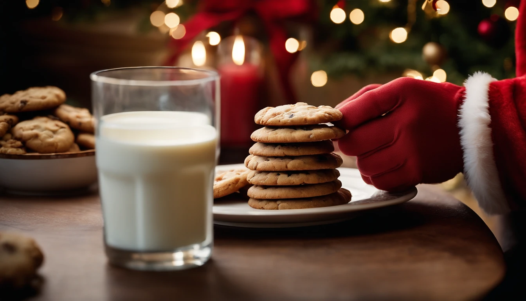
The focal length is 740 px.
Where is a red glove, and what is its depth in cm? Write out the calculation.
Location: (403, 132)
Endpoints: (338, 140), (458, 131)
Apparent span = √((458 - 338)² + (140 - 131)²) = 120 px
True span ≈ 10.3 cm
Depth = focal length · true span / apparent span = 740 · 10.3 / 120 = 63.5 cm
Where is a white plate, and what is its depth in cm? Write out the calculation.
Location: (309, 214)
Endpoints: (215, 216), (415, 194)
Apparent span = √((415 - 215)² + (216 - 194)²) = 201 px
True span ≈ 15.6 cm
Depth = focal length · true span / apparent span = 740 · 15.6 / 201 = 57.4 cm
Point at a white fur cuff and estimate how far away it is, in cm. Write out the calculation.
Location: (480, 145)
Endpoints: (471, 76), (489, 213)
Apparent span = √((489 - 471)² + (213 - 76)²) = 138 px
True span ≈ 12.1 cm
Depth = focal length · true span / apparent span = 740 · 12.1 / 138 = 64.9 cm
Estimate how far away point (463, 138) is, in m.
0.643
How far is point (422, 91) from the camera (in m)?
0.635
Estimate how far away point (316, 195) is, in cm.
58.8
